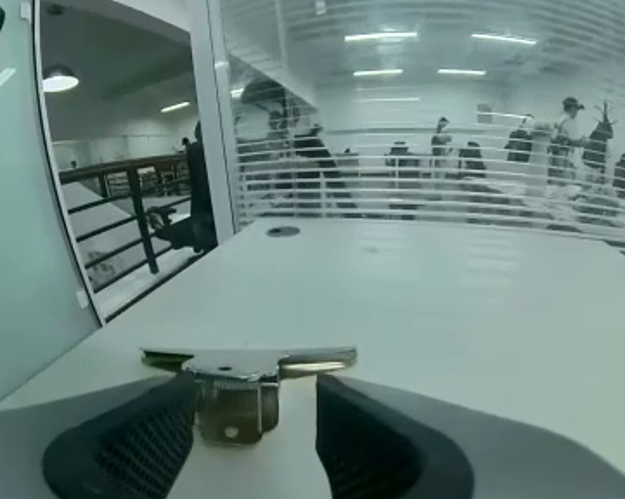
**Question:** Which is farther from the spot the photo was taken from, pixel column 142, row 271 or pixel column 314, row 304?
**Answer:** pixel column 142, row 271

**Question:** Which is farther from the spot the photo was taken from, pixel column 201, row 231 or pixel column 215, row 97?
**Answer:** pixel column 201, row 231

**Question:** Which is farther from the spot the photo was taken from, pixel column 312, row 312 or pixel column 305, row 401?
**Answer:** pixel column 312, row 312

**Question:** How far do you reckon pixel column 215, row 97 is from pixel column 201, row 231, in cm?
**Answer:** approximately 109.5 cm

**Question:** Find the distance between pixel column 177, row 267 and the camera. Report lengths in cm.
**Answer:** approximately 194.7 cm

